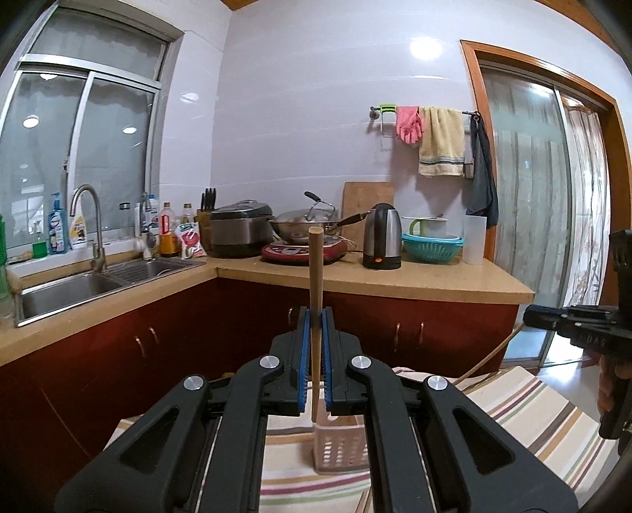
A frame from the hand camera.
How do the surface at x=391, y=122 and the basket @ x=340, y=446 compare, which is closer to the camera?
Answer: The basket @ x=340, y=446
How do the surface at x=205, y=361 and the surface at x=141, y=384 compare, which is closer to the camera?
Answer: The surface at x=141, y=384
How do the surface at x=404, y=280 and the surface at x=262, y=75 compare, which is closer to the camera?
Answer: The surface at x=404, y=280
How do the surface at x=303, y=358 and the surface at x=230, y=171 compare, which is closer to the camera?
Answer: The surface at x=303, y=358
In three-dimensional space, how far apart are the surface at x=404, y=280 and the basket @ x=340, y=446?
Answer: 21.6 inches
